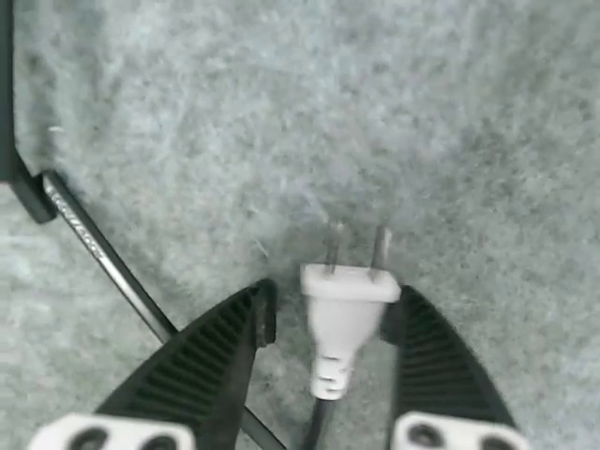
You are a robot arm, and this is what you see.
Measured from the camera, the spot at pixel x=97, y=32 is 10.2 centimetres away.
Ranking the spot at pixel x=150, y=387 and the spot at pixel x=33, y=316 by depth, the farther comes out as the spot at pixel x=33, y=316.
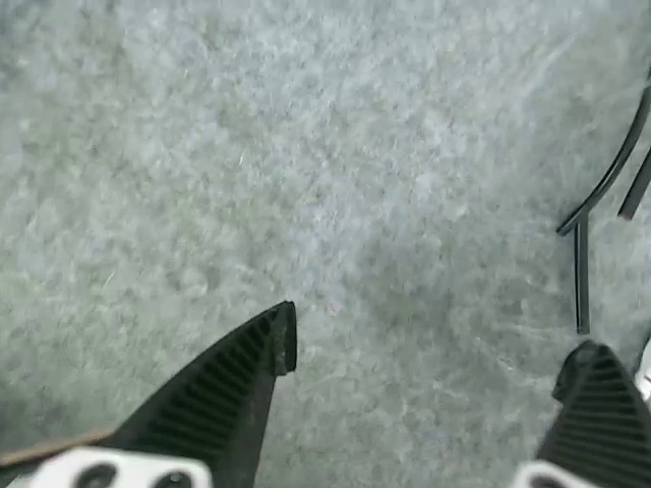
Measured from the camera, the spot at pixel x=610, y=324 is 20.7 centimetres away.
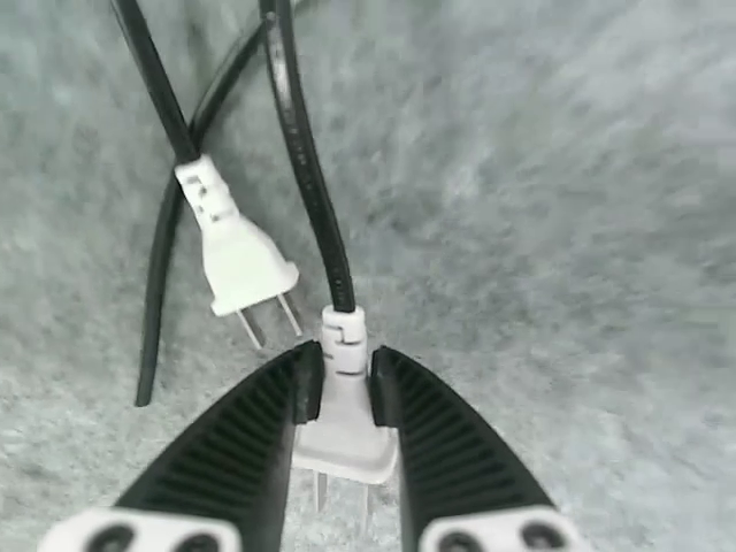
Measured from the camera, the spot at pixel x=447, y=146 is 13.4 centimetres away.
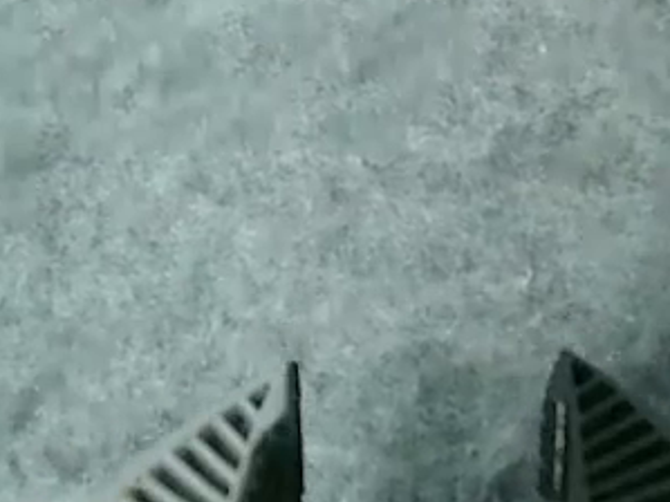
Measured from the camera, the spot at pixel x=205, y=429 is 11.5 centimetres away.
